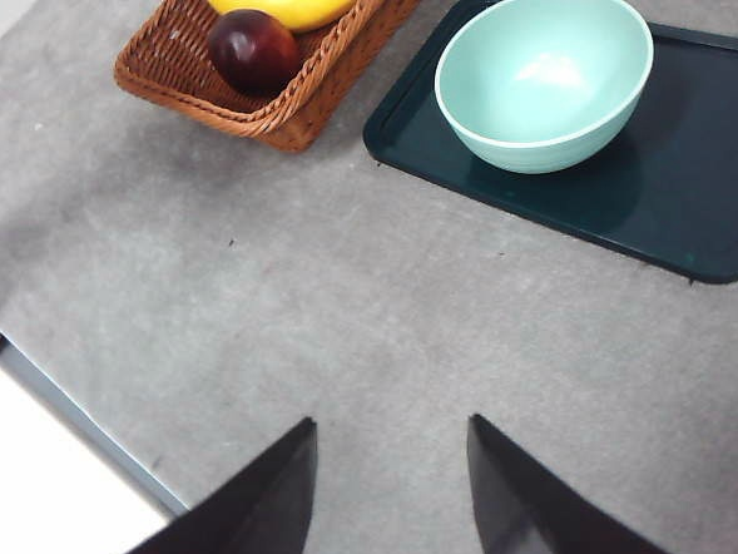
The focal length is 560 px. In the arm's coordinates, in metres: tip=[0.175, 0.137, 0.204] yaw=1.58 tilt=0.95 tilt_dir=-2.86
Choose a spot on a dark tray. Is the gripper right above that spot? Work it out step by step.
Dark tray: at (682, 194)
Spot straight below the gripper: (521, 542)
Gap right in the image ~ 0.112 m
Gap up in the image ~ 0.178 m
Image right, in the arm's axes = (cos(yaw), sin(yaw)) = (cos(1.58), sin(1.58)) = (-0.009, 1.000)
Image up, in the arm's axes = (-sin(yaw), cos(yaw)) = (-1.000, -0.009)
Move = gap right * image right + gap up * image up = 0.112 * (-0.009, 1.000) + 0.178 * (-1.000, -0.009) = (-0.179, 0.110) m
Target = tip + move = (0.175, 0.137) + (-0.179, 0.110) = (-0.004, 0.247) m
Length of the move = sqrt((-0.179)**2 + 0.110**2) = 0.210 m
Lined up (within 0.02 m)? 0.210 >= 0.02, so no
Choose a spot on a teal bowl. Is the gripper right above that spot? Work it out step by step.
Teal bowl: at (543, 78)
Spot straight below the gripper: (521, 542)
Gap right in the image ~ 0.050 m
Gap up in the image ~ 0.282 m
Image right, in the arm's axes = (cos(yaw), sin(yaw)) = (cos(1.58), sin(1.58)) = (-0.009, 1.000)
Image up, in the arm's axes = (-sin(yaw), cos(yaw)) = (-1.000, -0.009)
Move = gap right * image right + gap up * image up = 0.050 * (-0.009, 1.000) + 0.282 * (-1.000, -0.009) = (-0.282, 0.047) m
Target = tip + move = (0.175, 0.137) + (-0.282, 0.047) = (-0.107, 0.184) m
Length of the move = sqrt((-0.282)**2 + 0.047**2) = 0.286 m
Lined up (within 0.02 m)? 0.286 >= 0.02, so no
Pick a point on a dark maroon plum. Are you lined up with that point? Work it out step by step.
Dark maroon plum: at (256, 57)
Spot straight below the gripper: (521, 542)
Gap right in the image ~ -0.145 m
Gap up in the image ~ 0.324 m
Image right, in the arm's axes = (cos(yaw), sin(yaw)) = (cos(1.58), sin(1.58)) = (-0.009, 1.000)
Image up, in the arm's axes = (-sin(yaw), cos(yaw)) = (-1.000, -0.009)
Move = gap right * image right + gap up * image up = -0.145 * (-0.009, 1.000) + 0.324 * (-1.000, -0.009) = (-0.323, -0.148) m
Target = tip + move = (0.175, 0.137) + (-0.323, -0.148) = (-0.148, -0.011) m
Length of the move = sqrt((-0.323)**2 + (-0.148)**2) = 0.355 m
Lined up (within 0.02 m)? 0.355 >= 0.02, so no
